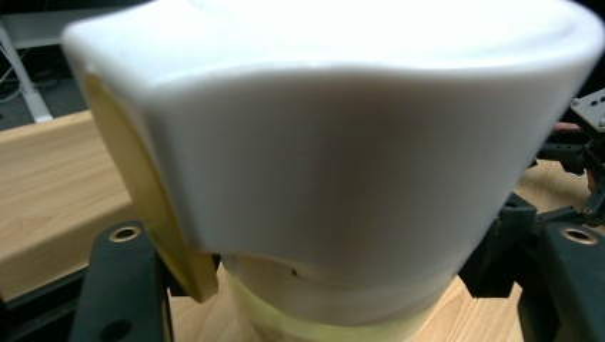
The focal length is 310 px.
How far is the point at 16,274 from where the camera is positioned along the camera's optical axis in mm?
199

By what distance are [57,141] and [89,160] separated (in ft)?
0.164

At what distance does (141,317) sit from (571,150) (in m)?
0.402

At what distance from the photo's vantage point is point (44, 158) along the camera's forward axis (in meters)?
0.285

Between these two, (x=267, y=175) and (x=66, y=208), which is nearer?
(x=267, y=175)

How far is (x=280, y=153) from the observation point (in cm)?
4.9

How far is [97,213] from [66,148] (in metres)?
0.102

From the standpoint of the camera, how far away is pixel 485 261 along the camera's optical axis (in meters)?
0.081

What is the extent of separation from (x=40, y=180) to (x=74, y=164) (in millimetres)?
28

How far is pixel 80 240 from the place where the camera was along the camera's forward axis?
0.735ft

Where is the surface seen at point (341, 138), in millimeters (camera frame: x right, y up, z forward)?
(6, 5, 47)

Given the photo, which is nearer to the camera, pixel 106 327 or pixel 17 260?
pixel 106 327

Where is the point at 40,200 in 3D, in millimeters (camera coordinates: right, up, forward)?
(-212, -23, 249)

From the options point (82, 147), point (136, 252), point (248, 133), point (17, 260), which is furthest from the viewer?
point (82, 147)

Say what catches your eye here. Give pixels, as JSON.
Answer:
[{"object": "jar", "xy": [336, 158]}]

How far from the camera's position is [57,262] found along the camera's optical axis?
209 mm

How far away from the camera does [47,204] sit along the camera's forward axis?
0.246m

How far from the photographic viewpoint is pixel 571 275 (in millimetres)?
61
